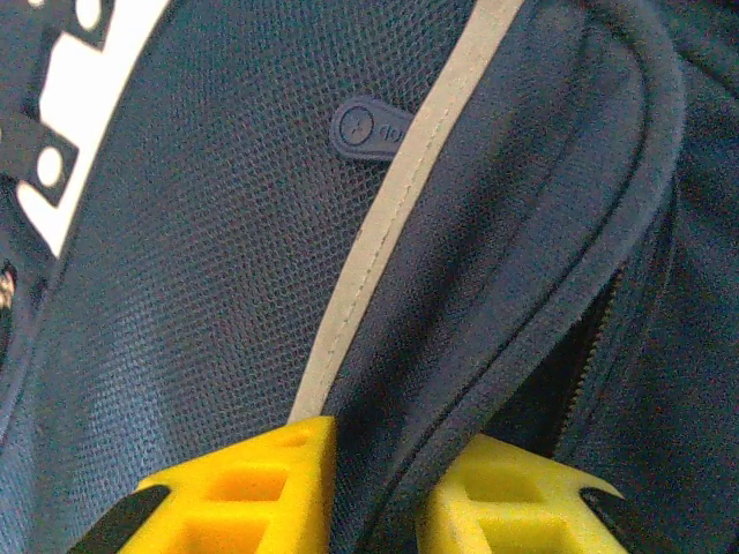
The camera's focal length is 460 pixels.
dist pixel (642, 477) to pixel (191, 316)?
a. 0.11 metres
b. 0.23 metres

a

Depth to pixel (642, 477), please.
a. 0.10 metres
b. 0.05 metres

a

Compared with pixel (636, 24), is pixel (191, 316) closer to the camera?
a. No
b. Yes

a

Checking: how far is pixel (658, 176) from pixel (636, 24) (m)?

0.03 metres

